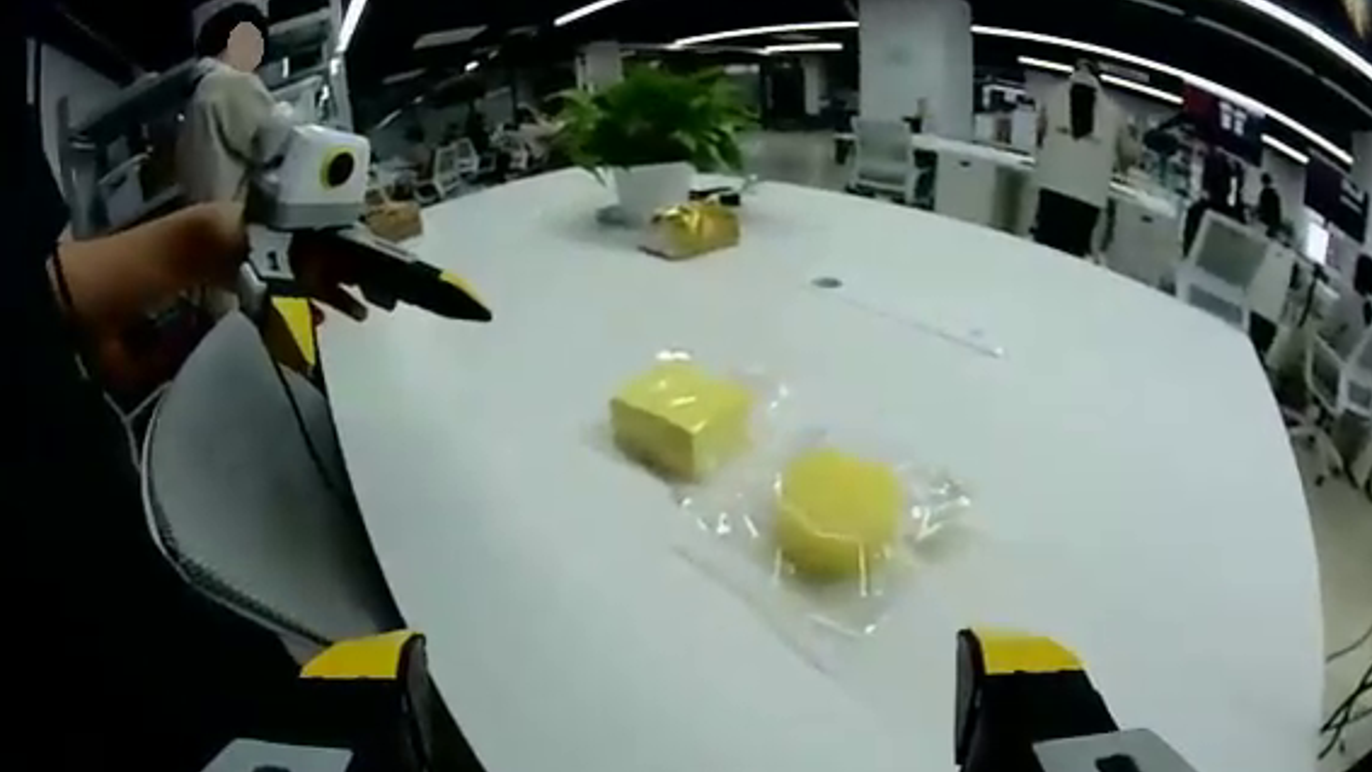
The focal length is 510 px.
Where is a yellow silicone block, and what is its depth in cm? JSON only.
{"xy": [676, 417], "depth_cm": 34.6}
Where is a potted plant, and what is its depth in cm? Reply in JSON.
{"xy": [661, 127], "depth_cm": 77.9}
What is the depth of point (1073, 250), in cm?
193.5
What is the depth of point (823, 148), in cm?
437.7
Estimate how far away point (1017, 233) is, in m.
2.714
